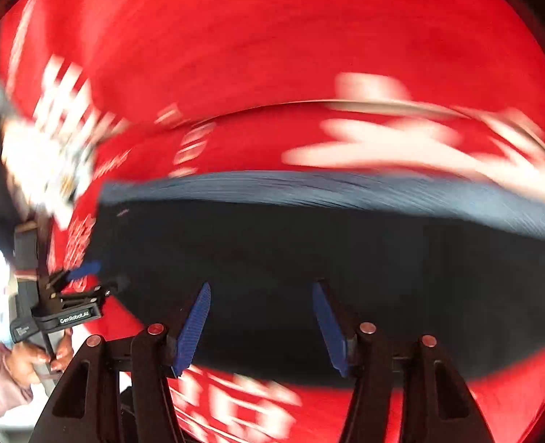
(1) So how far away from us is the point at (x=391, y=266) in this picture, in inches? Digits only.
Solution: 5.6
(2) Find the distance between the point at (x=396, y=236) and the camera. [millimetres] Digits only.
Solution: 146
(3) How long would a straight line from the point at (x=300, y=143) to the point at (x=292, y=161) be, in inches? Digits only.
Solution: 0.8
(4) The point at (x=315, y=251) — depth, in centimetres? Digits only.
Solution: 16.7
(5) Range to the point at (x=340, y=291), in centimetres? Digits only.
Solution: 15.3
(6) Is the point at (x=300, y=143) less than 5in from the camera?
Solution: no
